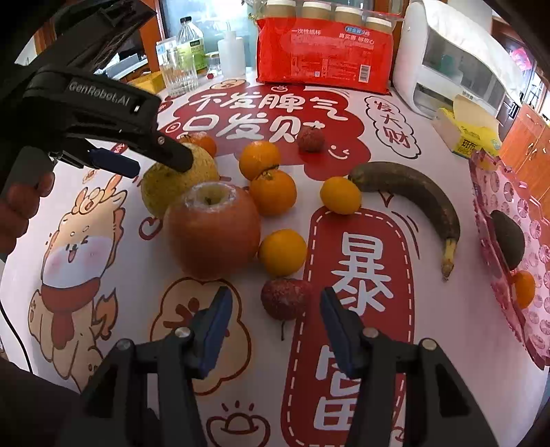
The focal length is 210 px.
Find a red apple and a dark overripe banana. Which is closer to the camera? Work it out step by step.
Red apple: pixel (212, 225), depth ≈ 11.7 cm
Dark overripe banana: pixel (398, 179), depth ≈ 17.6 cm
Depths: 11.7 < 17.6
Answer: red apple
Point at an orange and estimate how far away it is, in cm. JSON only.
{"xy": [260, 155], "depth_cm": 17.4}
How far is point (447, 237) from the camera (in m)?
0.153
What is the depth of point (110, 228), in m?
0.181
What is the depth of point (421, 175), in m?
0.172
